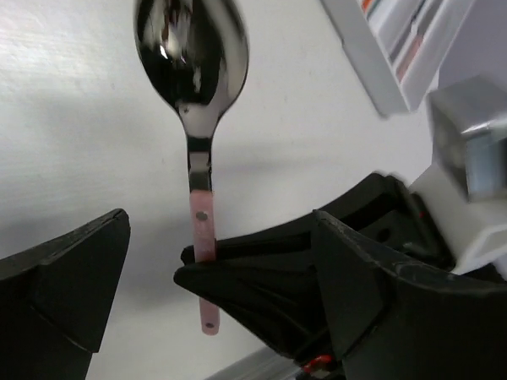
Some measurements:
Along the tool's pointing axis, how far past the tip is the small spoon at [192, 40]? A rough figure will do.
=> 4 cm
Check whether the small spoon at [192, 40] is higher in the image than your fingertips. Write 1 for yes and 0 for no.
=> 1
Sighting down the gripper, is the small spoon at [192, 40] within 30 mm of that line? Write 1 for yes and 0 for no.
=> 0
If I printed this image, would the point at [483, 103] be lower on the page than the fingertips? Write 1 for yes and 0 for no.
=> 0
